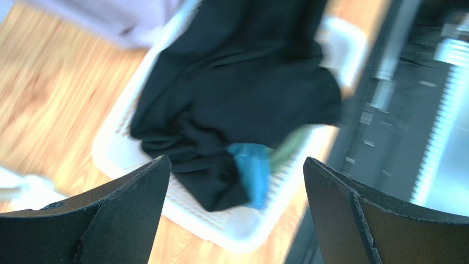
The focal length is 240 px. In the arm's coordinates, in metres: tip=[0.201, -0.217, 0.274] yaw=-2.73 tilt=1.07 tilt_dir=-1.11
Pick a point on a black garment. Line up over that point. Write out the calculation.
Black garment: at (240, 86)
Going straight down, the gripper lands at: (248, 173)
Error right in the image ~ -0.007 m
Error up in the image ~ 0.097 m
Image right, in the arm's axes = (cos(yaw), sin(yaw)) = (cos(-2.73), sin(-2.73)) = (-0.916, -0.400)
Image up, in the arm's axes = (-sin(yaw), cos(yaw)) = (0.400, -0.916)
Move = error right * image right + error up * image up = -0.007 * (-0.916, -0.400) + 0.097 * (0.400, -0.916) = (0.045, -0.086) m
New position = tip + move = (0.201, -0.217) + (0.045, -0.086) = (0.246, -0.303) m
Length of the move = sqrt(0.045**2 + (-0.086)**2) = 0.097 m
Lined up already (within 0.02 m)? 0.097 >= 0.02, so no
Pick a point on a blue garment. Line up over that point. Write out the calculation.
Blue garment: at (248, 153)
Going straight down, the gripper lands at: (248, 173)
Error right in the image ~ 0.000 m
Error up in the image ~ 0.026 m
Image right, in the arm's axes = (cos(yaw), sin(yaw)) = (cos(-2.73), sin(-2.73)) = (-0.916, -0.400)
Image up, in the arm's axes = (-sin(yaw), cos(yaw)) = (0.400, -0.916)
Move = error right * image right + error up * image up = 0.000 * (-0.916, -0.400) + 0.026 * (0.400, -0.916) = (0.010, -0.024) m
New position = tip + move = (0.201, -0.217) + (0.010, -0.024) = (0.211, -0.241) m
Length of the move = sqrt(0.010**2 + (-0.024)**2) = 0.026 m
Lined up already (within 0.02 m)? 0.026 >= 0.02, so no
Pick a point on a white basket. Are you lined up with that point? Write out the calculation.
White basket: at (236, 227)
Going straight down, the gripper lands at: (248, 173)
Error right in the image ~ -0.016 m
Error up in the image ~ -0.072 m
Image right, in the arm's axes = (cos(yaw), sin(yaw)) = (cos(-2.73), sin(-2.73)) = (-0.916, -0.400)
Image up, in the arm's axes = (-sin(yaw), cos(yaw)) = (0.400, -0.916)
Move = error right * image right + error up * image up = -0.016 * (-0.916, -0.400) + (-0.072) * (0.400, -0.916) = (-0.014, 0.072) m
New position = tip + move = (0.201, -0.217) + (-0.014, 0.072) = (0.187, -0.145) m
Length of the move = sqrt((-0.014)**2 + 0.072**2) = 0.073 m
Lined up (within 0.02 m)? 0.073 >= 0.02, so no
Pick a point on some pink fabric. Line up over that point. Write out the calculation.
Pink fabric: at (127, 20)
Going straight down, the gripper lands at: (248, 173)
Error right in the image ~ -0.201 m
Error up in the image ~ 0.249 m
Image right, in the arm's axes = (cos(yaw), sin(yaw)) = (cos(-2.73), sin(-2.73)) = (-0.916, -0.400)
Image up, in the arm's axes = (-sin(yaw), cos(yaw)) = (0.400, -0.916)
Move = error right * image right + error up * image up = -0.201 * (-0.916, -0.400) + 0.249 * (0.400, -0.916) = (0.284, -0.148) m
New position = tip + move = (0.201, -0.217) + (0.284, -0.148) = (0.485, -0.365) m
Length of the move = sqrt(0.284**2 + (-0.148)**2) = 0.320 m
Lined up already (within 0.02 m)? 0.320 >= 0.02, so no
